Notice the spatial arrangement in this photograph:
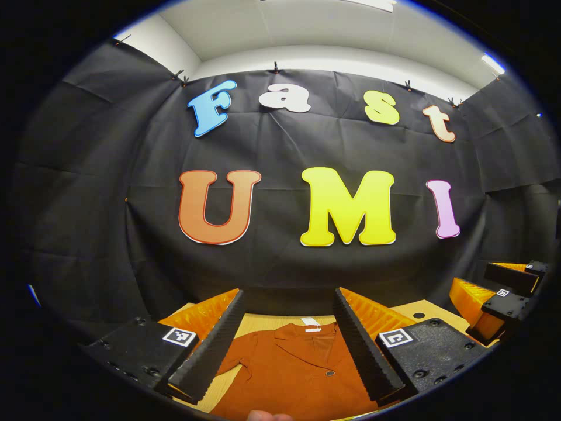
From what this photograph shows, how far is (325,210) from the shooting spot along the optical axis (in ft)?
1.943

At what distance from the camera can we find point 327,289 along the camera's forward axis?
0.575 meters

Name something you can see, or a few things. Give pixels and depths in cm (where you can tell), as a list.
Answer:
- black cloth wall (295, 269): 58.0 cm
- wooden table (266, 320): 57.4 cm
- rust-orange button shirt (295, 368)

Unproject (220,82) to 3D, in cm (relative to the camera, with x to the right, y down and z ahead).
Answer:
(-33.1, -75.7, 71.7)

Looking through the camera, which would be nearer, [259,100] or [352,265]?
[352,265]

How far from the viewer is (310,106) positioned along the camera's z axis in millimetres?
677

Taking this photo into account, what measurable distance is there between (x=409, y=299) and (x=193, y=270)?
2.905 feet

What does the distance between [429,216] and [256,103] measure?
89.0 cm

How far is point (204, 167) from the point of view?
662 mm

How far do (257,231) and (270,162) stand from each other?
0.279 metres

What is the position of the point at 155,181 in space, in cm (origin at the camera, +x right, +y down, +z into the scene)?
(-51.9, -13.8, 64.3)

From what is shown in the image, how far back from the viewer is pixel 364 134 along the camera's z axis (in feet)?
2.087

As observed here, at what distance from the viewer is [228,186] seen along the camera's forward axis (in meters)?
0.639

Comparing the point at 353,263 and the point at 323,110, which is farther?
the point at 323,110

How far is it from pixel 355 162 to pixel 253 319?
0.757 meters

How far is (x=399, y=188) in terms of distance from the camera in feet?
1.911

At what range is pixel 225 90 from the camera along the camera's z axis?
0.708 meters
